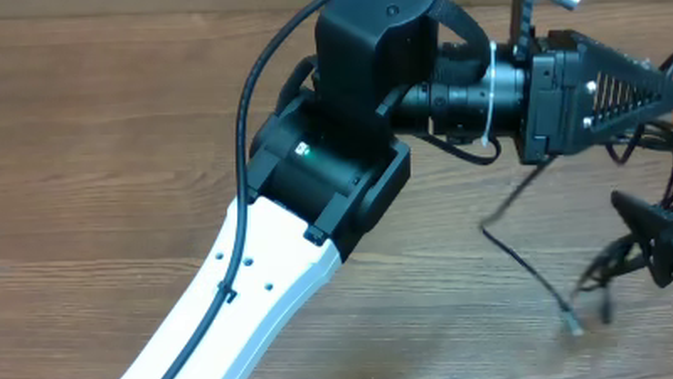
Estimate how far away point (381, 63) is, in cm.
40.2
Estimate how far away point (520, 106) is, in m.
0.462
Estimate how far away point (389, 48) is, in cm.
40.1
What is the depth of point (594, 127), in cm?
47.8
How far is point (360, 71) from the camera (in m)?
0.399
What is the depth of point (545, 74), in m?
0.430
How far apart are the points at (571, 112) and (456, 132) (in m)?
0.071
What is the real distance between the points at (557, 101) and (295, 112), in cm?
15.8
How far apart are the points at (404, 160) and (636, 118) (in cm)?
15.0
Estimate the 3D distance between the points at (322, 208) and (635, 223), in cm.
27.4
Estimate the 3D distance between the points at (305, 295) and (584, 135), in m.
0.198
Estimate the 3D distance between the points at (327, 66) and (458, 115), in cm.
9.2
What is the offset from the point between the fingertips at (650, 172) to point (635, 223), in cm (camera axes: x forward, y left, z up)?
-1.2, 1.6, -4.0
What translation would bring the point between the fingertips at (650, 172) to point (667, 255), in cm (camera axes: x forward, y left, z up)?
-7.3, 1.2, -6.6
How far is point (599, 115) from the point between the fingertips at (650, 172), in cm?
13.0
